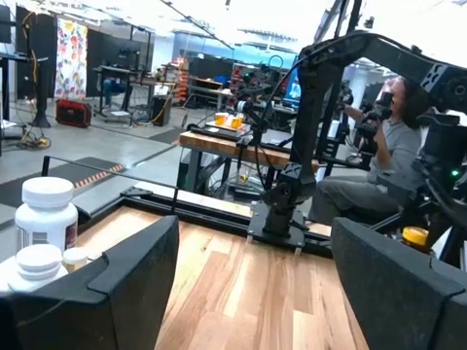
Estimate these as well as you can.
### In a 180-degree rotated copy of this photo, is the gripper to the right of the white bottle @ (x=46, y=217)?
no

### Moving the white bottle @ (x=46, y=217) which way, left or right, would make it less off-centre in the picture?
right

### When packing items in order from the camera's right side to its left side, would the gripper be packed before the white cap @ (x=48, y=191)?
yes

